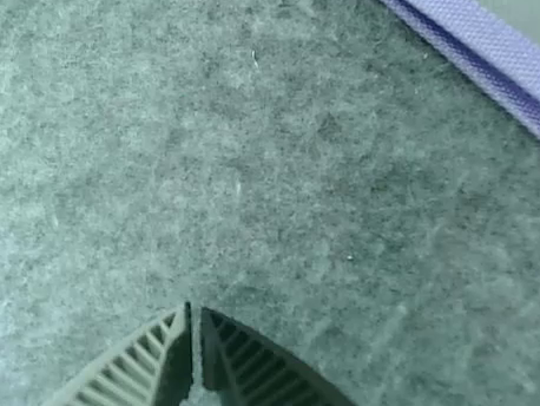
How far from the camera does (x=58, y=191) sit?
0.510ft

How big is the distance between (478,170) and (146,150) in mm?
101

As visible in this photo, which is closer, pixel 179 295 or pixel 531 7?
pixel 179 295

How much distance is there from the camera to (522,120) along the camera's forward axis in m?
0.17

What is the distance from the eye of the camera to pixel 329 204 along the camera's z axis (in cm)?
16.1

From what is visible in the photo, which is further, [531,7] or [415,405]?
[531,7]

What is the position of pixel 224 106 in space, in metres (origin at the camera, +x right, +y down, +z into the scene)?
(-0.014, -0.030, 0.168)

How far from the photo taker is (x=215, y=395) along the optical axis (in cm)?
14.2

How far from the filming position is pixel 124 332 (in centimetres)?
14.5

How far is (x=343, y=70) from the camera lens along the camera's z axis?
174mm

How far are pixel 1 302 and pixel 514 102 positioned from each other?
16.3 cm

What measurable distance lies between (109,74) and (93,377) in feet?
0.33

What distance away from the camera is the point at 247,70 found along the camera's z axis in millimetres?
172

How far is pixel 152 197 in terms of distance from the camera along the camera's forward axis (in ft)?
0.52

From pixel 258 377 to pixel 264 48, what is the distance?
0.360ft

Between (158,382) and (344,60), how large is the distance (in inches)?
4.69

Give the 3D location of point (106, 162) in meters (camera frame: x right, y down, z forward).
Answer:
(-0.049, -0.012, 0.159)

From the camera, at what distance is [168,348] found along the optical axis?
110 mm

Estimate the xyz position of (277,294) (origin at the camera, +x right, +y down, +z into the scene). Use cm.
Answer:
(0.2, 2.6, 15.2)

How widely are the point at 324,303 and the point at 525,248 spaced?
61 millimetres
